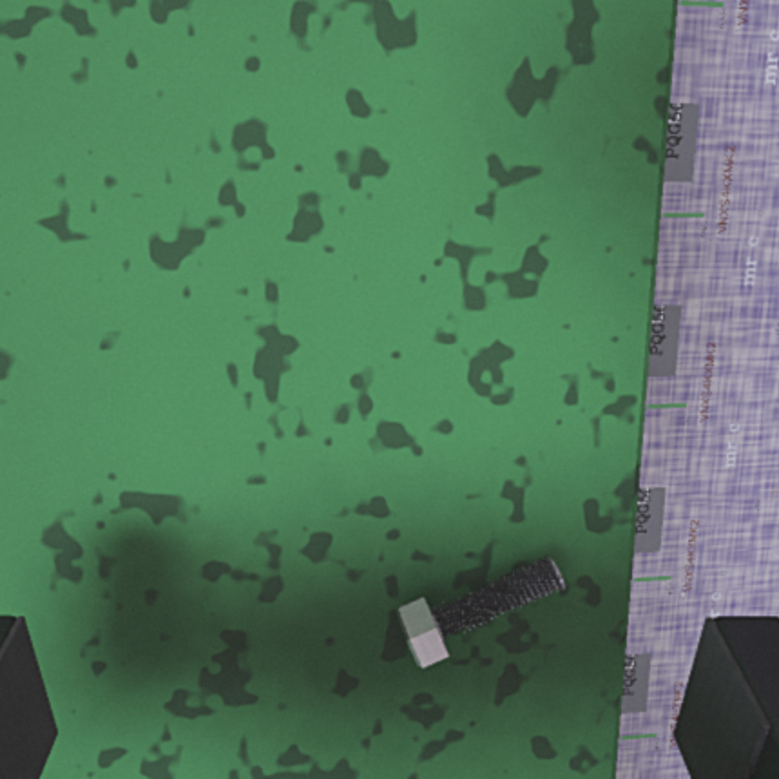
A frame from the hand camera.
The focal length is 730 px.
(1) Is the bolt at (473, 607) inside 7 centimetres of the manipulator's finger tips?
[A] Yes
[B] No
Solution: A
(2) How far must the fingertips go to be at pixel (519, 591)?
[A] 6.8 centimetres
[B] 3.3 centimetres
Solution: B
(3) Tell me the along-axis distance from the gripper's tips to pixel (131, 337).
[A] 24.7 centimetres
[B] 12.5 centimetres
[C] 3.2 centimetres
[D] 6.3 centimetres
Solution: C
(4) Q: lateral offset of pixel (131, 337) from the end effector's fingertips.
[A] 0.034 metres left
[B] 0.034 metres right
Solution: A
